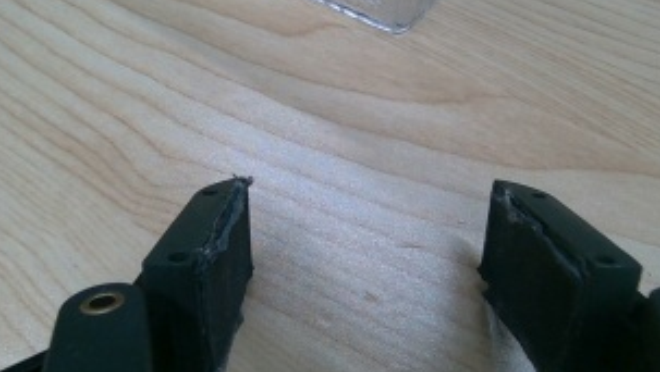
closer to camera (the spot at x=51, y=1 vs the spot at x=123, y=218) = The spot at x=123, y=218.
the spot at x=353, y=370 depth estimate = 4 inches.
the spot at x=552, y=253 observed depth = 3 inches.
the spot at x=92, y=96 camera range = 5 inches.
range to the spot at x=190, y=257 = 3 inches.
straight-line distance the spot at x=190, y=257 to the spot at x=123, y=218 = 2 inches.
